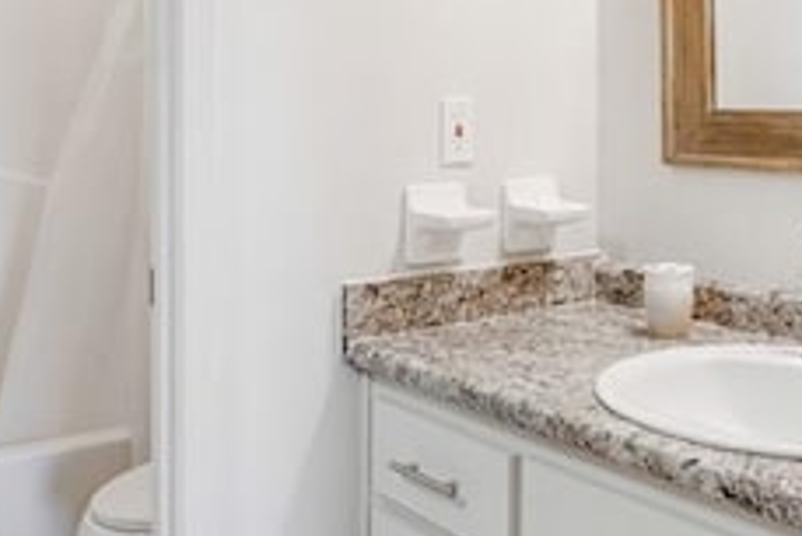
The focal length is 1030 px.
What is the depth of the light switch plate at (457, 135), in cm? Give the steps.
Opposite edges: (457, 94), (457, 166)
True size: about 12.6 cm
Apparent size = 166 - 94 = 72 px
Depth = focal length * true size / apparent size = 1030 * 12.6 / 72 = 180.2 cm
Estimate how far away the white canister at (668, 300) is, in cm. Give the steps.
Opposite edges: (668, 261), (668, 339)
True size: about 12.5 cm
Apparent size = 339 - 261 = 78 px
Depth = focal length * true size / apparent size = 1030 * 12.5 / 78 = 165.1 cm
